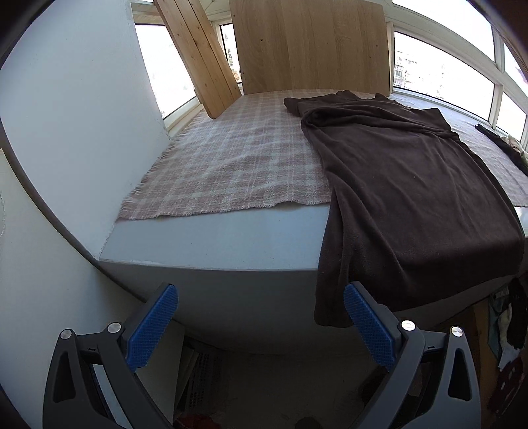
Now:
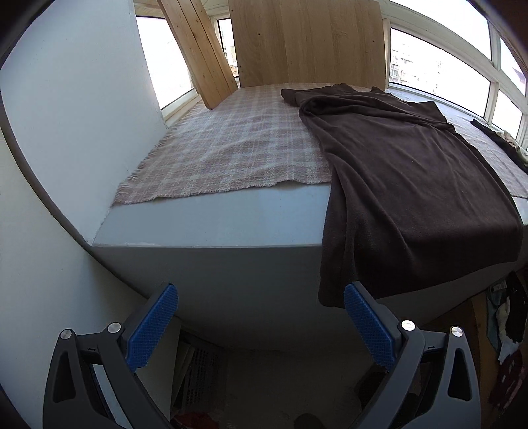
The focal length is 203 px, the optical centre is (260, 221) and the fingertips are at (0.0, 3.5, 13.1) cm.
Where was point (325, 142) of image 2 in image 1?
[325, 159]
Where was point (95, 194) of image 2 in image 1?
[99, 210]
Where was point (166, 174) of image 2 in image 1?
[169, 190]
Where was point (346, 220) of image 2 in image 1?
[341, 245]
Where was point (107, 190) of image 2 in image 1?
[111, 206]
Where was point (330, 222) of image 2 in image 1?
[327, 246]
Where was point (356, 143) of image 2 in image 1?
[357, 159]
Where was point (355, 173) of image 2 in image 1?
[353, 195]
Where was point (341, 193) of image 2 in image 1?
[339, 216]
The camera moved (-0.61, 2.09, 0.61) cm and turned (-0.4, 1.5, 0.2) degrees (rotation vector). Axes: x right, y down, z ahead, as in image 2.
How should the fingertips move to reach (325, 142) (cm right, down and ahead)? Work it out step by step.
In image 1: (325, 159)
Lens distortion: too large to triangulate
Depth ≈ 24.3 cm
Right of the camera ≈ 8.6 cm
Down from the camera ≈ -10.4 cm
Offset = (right, down, depth) - fingertips = (8.6, -10.4, 24.3) - (0.0, 3.5, 13.1) = (8.6, -13.9, 11.2) cm
Between the fingers? no
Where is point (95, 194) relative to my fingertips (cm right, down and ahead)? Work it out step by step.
In image 1: (99, 210)
Lens distortion: too large to triangulate
Depth ≈ 21.0 cm
Right of the camera ≈ -22.8 cm
Down from the camera ≈ -3.7 cm
Offset = (right, down, depth) - fingertips = (-22.8, -3.7, 21.0) - (0.0, 3.5, 13.1) = (-22.8, -7.2, 7.9) cm
Between the fingers? no
